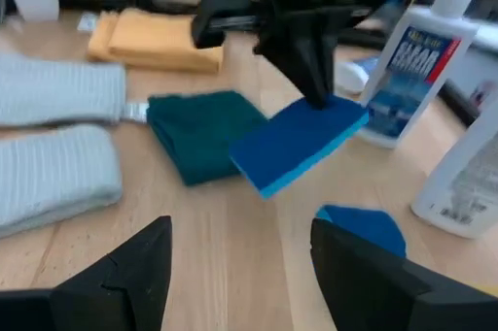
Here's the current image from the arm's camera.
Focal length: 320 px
(1) Counting everything to the gripper's right as seen by the camera, is the blue sponge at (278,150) one of the things counted?
Solution: yes
(2) Which side of the blue sponge is its far side from the gripper, left or right, as the camera sees it?
Solution: right
